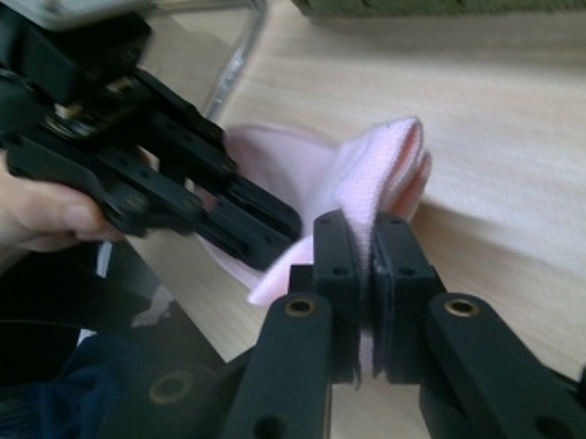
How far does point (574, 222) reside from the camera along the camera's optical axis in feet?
0.388

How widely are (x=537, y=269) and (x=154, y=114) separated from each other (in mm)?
178

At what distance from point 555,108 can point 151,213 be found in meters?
0.158

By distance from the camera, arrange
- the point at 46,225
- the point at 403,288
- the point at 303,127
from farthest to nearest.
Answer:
the point at 303,127 → the point at 46,225 → the point at 403,288

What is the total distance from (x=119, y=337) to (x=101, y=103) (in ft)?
0.856

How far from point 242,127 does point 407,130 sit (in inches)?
4.69

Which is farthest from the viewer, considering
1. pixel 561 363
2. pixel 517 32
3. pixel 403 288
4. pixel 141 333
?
pixel 141 333

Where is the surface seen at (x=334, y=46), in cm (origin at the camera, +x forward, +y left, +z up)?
(22.8, -2.4, 10.0)

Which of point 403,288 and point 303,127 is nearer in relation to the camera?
point 403,288

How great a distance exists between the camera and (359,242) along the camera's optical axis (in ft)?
0.331

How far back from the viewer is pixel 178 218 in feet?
0.562

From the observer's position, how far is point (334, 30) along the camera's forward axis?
0.762ft

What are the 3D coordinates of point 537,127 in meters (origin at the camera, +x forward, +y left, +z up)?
(0.135, -0.087, 0.033)

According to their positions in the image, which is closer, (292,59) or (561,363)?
(561,363)

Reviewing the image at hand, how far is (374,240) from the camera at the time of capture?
0.093m

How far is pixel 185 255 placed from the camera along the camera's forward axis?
10.42 inches

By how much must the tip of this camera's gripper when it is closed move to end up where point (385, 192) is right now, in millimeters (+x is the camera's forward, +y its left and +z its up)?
(2, -10, 14)

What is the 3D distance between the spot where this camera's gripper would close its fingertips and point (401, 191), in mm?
26

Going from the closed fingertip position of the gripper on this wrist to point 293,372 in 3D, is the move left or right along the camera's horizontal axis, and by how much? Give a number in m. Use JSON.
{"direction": "left", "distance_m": 0.017}

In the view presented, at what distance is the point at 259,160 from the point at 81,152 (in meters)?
0.080

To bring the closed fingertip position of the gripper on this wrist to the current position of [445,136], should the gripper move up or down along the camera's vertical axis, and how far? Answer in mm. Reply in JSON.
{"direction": "up", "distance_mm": 41}

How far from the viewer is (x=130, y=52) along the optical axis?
18.1 centimetres

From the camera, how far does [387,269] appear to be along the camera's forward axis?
0.080 m

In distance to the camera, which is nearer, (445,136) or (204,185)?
(445,136)

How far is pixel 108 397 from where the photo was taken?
30.7 cm

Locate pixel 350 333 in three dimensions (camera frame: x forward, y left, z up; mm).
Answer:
(78, -11, -23)

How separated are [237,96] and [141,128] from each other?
105mm
